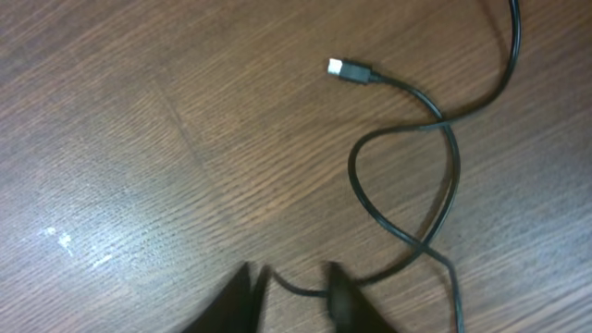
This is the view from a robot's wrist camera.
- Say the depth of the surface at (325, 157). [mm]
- 167 millimeters
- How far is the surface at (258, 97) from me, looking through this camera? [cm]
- 17 centimeters
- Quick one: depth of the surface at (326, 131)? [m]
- 0.17 meters
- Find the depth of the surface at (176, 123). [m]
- 0.17 meters
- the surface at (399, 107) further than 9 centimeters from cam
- yes
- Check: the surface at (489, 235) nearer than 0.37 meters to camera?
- yes
